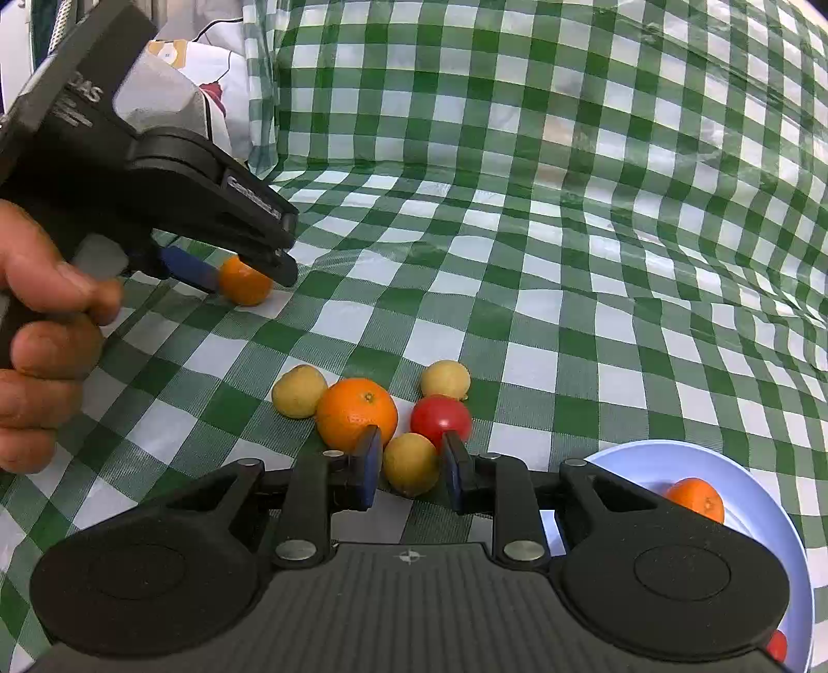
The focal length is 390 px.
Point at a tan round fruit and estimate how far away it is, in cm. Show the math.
Position in the image: (297, 393)
Edge pixels: (285, 415), (311, 366)
Span in the image = sqrt((311 - 285)^2 + (415 - 366)^2) = 55 px
Real span ≈ 2.8 cm
Distance from the camera = focal length * real span / span in the image = 390 * 2.8 / 55 = 19.9 cm
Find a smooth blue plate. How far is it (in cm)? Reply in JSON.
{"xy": [653, 464], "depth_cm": 15.7}
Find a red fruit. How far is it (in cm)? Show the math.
Position in the image: (435, 414)
Edge pixels: (416, 403), (467, 438)
Span in the image = sqrt((467 - 416)^2 + (438 - 403)^2) = 62 px
Real span ≈ 2.9 cm
Distance from the camera = focal length * real span / span in the image = 390 * 2.9 / 62 = 18.2 cm
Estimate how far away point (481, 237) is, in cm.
32.1
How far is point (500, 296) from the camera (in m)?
0.266
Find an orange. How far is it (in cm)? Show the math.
Position in the image: (352, 405)
Edge pixels: (316, 420), (395, 407)
Span in the image = sqrt((395 - 316)^2 + (420 - 407)^2) = 80 px
Real span ≈ 3.7 cm
Distance from the camera = focal length * real span / span in the image = 390 * 3.7 / 80 = 18.0 cm
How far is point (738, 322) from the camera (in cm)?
26.0
